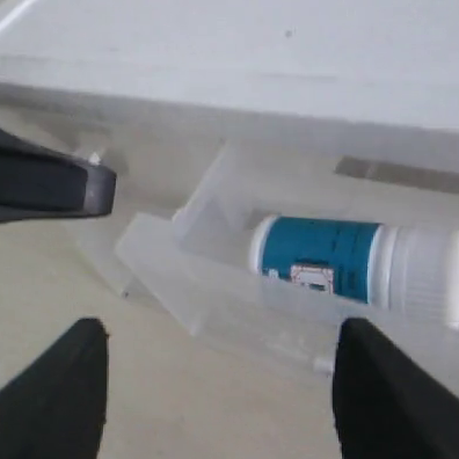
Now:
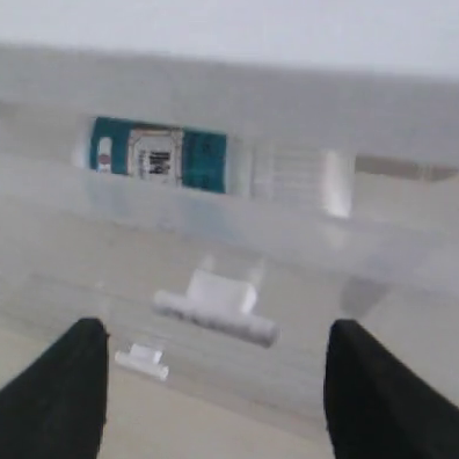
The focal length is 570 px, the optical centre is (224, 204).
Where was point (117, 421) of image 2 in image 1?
[267, 405]
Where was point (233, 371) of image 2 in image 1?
hidden
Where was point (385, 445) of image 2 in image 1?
on the gripper
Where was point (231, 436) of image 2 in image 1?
hidden
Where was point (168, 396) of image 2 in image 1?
[309, 389]
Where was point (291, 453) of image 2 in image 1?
hidden
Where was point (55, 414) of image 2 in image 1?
on the gripper
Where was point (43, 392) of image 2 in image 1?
on the gripper
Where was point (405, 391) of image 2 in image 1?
on the gripper
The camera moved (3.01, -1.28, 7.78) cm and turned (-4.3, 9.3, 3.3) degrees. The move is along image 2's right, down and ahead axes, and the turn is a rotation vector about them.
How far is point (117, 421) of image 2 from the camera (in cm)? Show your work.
Same point in image 1: (267, 405)
Lens distortion: small
Corrected for the turn = (267, 405) rotated by (4.3, -9.3, -3.3) degrees = (184, 358)
Disparity in x = 184 − 117 = 67 px
Pixels from centre = 184 − 224 = -40 px
Depth = (focal length × move right − pixels from centre × move ahead) / disparity = (570 × 3.01 − (-40) × 7.78) / 67 = (1715.7 − (-311.2)) / 67 = 2026.9 / 67 = 30.3 cm
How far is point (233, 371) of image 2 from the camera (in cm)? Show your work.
Same point in image 1: hidden, so can't triangulate
Estimated depth ≈ 30.5 cm
